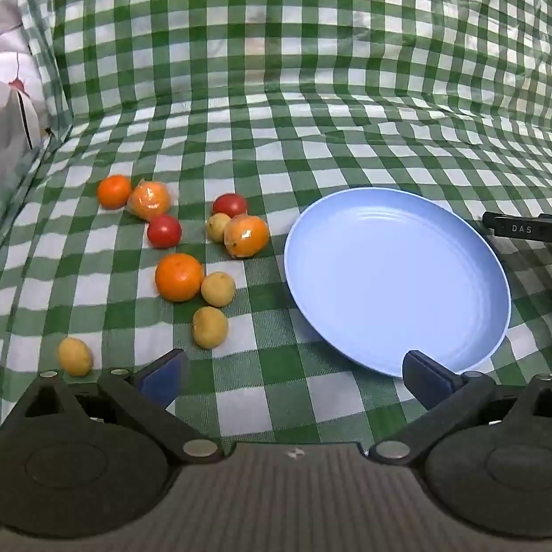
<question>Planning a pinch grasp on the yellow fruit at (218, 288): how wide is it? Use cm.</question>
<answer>roughly 2.6 cm</answer>
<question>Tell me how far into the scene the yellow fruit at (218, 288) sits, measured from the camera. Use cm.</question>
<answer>The camera is 24.0 cm from the yellow fruit at (218, 288).</answer>
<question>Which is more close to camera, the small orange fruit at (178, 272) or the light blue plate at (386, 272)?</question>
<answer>It's the small orange fruit.</answer>
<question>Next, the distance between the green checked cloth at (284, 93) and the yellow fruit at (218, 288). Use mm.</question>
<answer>Just about 405 mm.</answer>
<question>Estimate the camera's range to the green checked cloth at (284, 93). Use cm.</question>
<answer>The depth is 49.4 cm.</answer>
